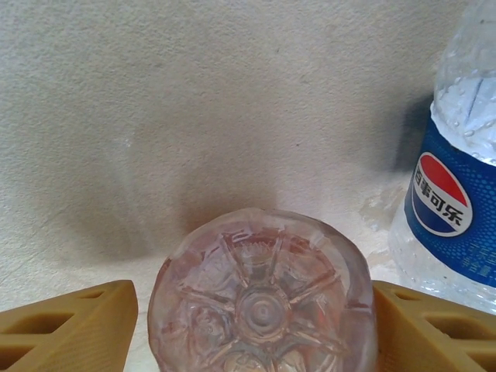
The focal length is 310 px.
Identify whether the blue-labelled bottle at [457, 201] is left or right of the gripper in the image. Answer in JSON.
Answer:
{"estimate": "right"}
